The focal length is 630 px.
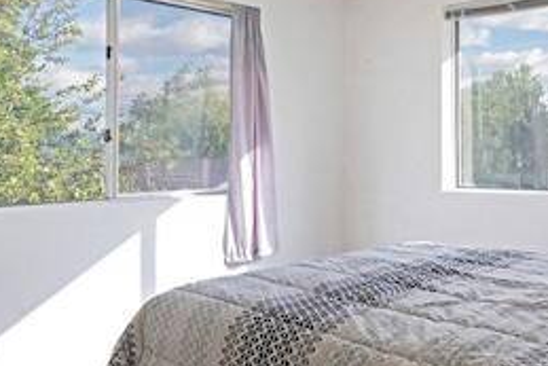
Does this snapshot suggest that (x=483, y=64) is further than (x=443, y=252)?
Yes

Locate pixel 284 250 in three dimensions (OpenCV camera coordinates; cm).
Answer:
(9, 45, 442)

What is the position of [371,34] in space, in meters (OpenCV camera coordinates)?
(0.73, -1.11, 4.53)

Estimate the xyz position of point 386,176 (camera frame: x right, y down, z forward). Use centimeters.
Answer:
(82, -6, 449)

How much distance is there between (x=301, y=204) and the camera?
451cm

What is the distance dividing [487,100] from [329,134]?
120cm

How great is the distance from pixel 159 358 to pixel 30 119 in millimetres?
1706

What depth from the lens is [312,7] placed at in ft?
14.8

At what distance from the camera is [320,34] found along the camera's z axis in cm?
457

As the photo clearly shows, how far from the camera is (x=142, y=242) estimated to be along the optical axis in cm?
368

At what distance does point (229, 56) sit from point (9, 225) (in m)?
1.67

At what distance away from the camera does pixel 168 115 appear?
12.5ft

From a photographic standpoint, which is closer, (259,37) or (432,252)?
(432,252)

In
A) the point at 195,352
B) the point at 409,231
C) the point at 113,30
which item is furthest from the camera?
the point at 409,231

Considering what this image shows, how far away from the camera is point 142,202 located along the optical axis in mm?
3673

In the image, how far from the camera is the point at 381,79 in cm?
447

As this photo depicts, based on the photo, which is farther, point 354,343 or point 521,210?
point 521,210

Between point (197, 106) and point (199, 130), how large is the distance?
15 cm

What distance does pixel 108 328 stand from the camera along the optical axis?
3558mm

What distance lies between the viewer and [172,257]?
12.5ft

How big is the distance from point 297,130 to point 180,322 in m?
2.58

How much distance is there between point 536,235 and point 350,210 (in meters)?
1.48

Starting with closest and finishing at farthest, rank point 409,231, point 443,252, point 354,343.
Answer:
point 354,343, point 443,252, point 409,231
